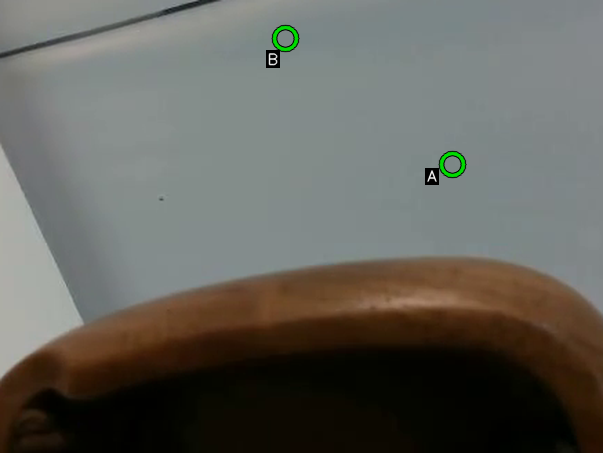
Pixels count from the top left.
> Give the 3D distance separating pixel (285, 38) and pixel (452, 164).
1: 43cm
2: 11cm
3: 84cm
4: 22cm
2
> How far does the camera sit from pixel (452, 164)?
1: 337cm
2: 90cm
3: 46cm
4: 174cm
3
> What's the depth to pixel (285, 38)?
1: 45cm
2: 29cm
1
